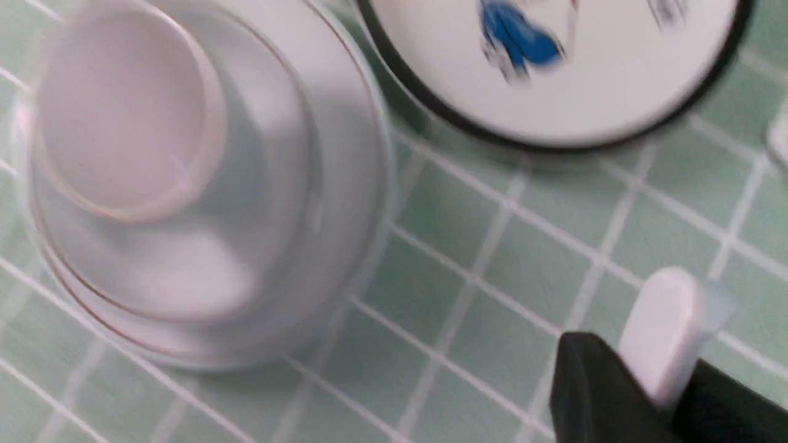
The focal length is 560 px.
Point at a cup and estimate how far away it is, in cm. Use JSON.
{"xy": [130, 94], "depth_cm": 18.9}
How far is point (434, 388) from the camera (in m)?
0.258
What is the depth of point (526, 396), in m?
0.255
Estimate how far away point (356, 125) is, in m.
0.250
